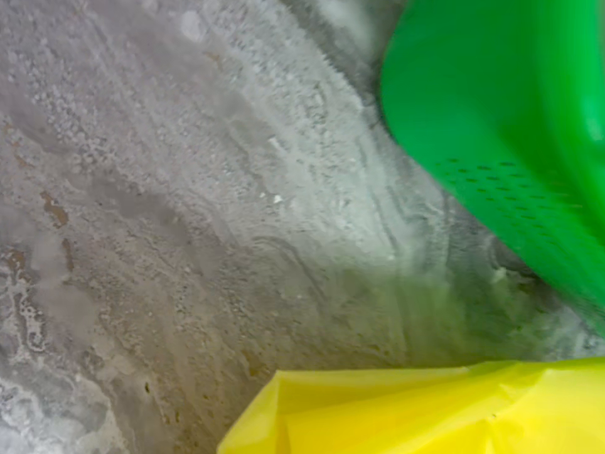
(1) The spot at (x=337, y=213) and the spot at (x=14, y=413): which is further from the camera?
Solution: spot at (x=337, y=213)
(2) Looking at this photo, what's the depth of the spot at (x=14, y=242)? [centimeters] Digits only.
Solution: 12.0
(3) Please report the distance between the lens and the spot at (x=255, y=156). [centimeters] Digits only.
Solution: 17.0
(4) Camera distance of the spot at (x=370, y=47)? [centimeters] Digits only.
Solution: 20.3
